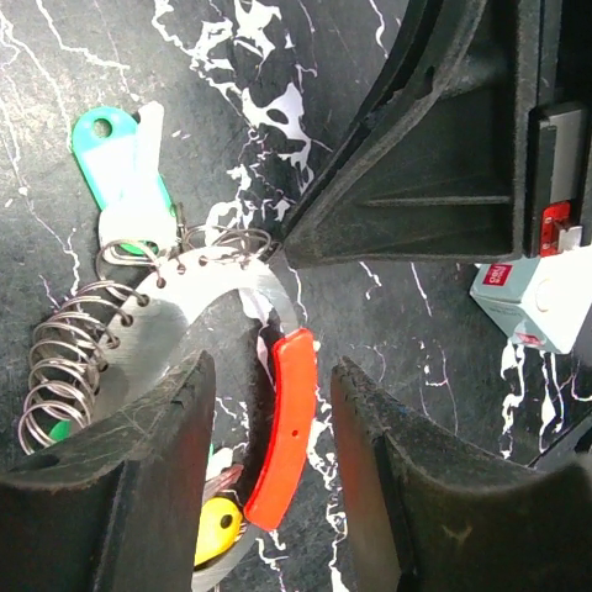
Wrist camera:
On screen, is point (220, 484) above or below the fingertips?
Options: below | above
below
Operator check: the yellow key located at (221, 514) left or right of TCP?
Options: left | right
left
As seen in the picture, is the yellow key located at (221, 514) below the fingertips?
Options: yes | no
yes
